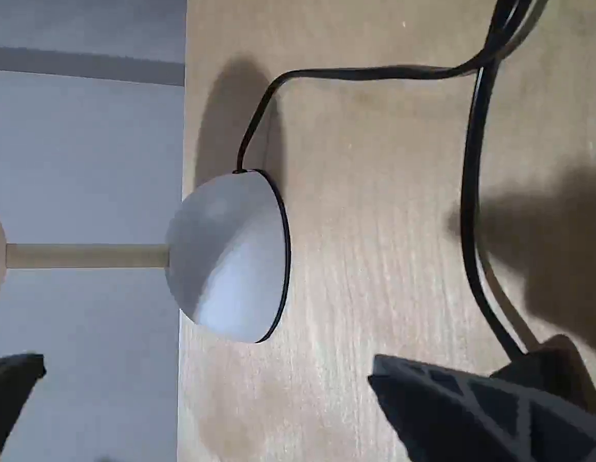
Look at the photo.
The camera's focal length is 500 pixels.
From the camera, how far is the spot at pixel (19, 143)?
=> 144.6cm
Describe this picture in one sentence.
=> A white dome-shaped base with a pale rod and a black cord sits on a light wood-look surface, with more dark cables to the right and dark gripper fingers at the bottom edge.
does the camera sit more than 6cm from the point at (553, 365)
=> Yes
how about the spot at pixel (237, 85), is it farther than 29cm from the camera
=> Yes
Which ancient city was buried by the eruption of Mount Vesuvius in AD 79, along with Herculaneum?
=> Pompeii
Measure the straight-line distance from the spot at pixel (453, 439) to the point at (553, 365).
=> 7.4cm
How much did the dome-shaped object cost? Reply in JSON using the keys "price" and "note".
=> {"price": null, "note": "The price can't be told from the photo."}
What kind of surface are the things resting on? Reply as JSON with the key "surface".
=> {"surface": "light wood-look surface"}
